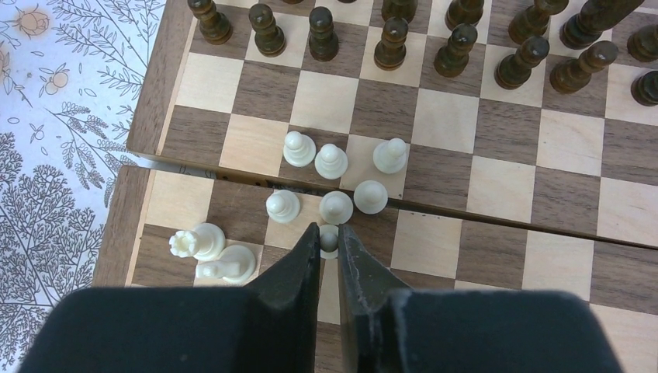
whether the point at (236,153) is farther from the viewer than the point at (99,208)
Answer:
No.
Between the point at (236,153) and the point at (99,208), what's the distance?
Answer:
Roughly 97 mm.
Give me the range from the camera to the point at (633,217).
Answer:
Roughly 156 mm.
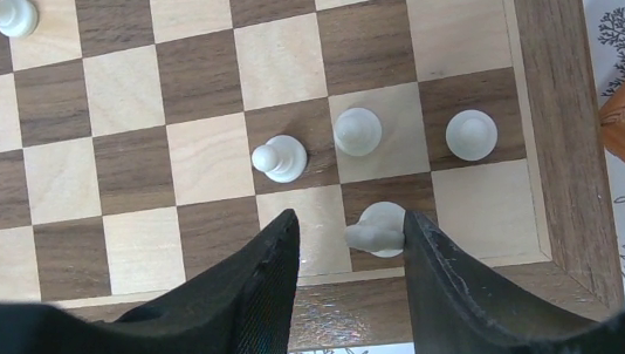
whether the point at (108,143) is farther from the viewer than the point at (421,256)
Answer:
Yes.
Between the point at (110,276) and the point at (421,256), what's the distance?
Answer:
Roughly 134 mm.
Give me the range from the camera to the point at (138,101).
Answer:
Roughly 191 mm.
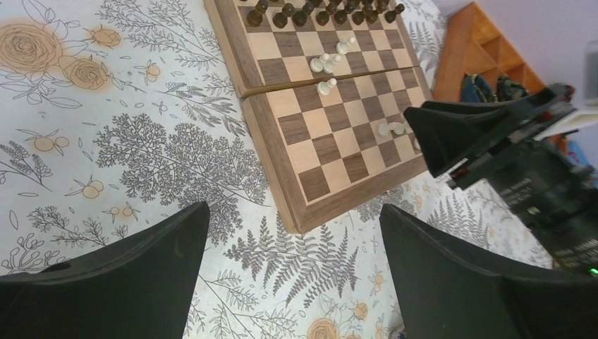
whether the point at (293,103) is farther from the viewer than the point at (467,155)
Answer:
Yes.
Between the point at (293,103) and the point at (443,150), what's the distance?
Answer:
Roughly 156 mm.
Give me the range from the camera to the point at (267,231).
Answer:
Roughly 304 mm.
